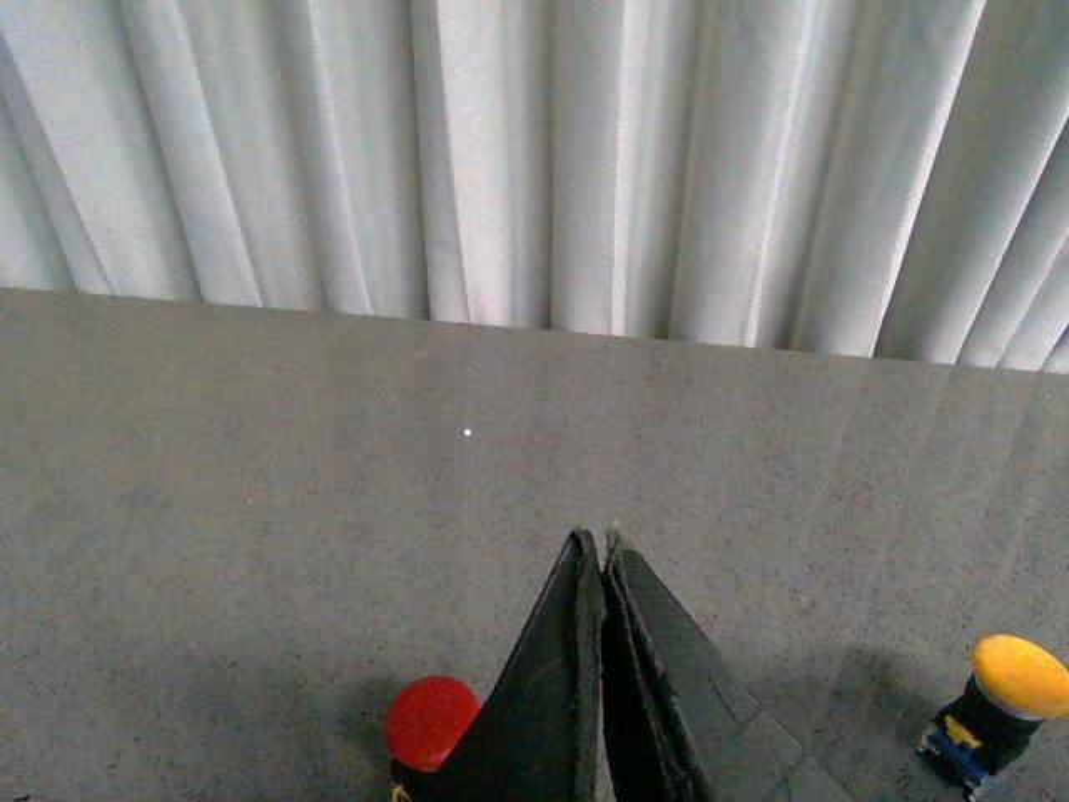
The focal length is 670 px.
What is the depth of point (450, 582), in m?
0.409
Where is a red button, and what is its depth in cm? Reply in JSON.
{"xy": [431, 720], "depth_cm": 23.7}
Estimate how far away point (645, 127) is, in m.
0.604
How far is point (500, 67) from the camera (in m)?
0.586
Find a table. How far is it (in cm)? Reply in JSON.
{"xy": [253, 470], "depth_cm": 50.4}
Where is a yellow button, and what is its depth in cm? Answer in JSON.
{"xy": [1019, 672], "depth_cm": 27.7}
